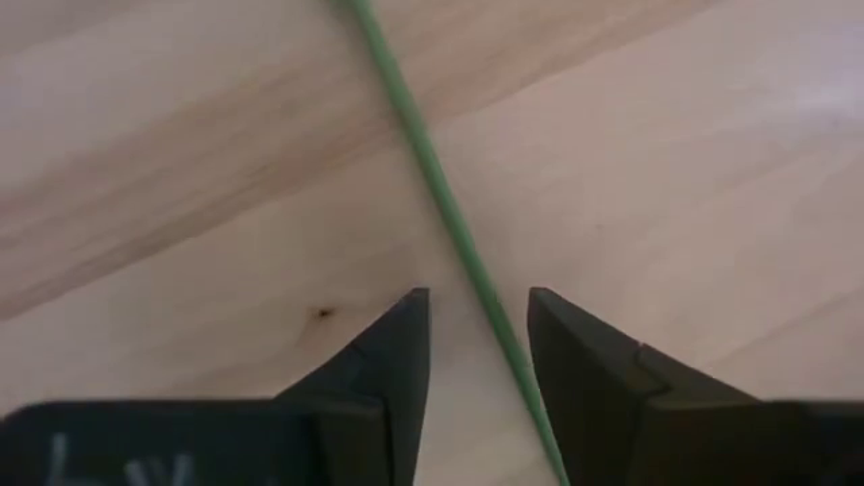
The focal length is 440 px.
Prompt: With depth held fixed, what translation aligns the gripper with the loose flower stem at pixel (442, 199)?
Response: That's 0.008 m to the left and 0.027 m up.

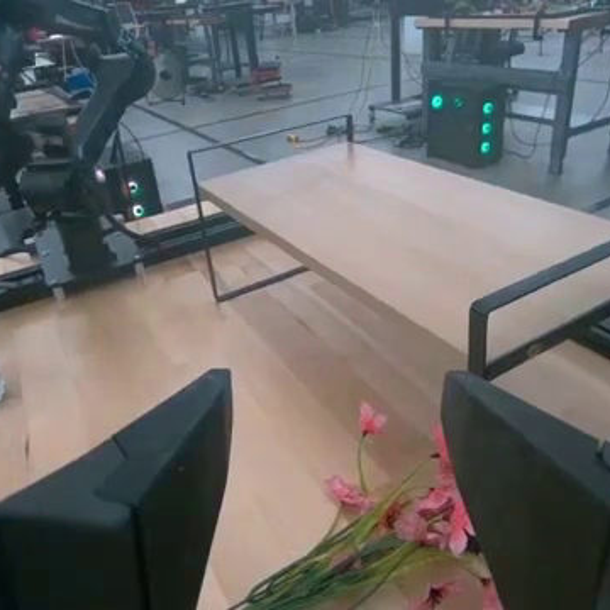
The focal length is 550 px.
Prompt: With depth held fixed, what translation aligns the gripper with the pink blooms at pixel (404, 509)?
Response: That's 0.061 m to the right and 0.193 m down.

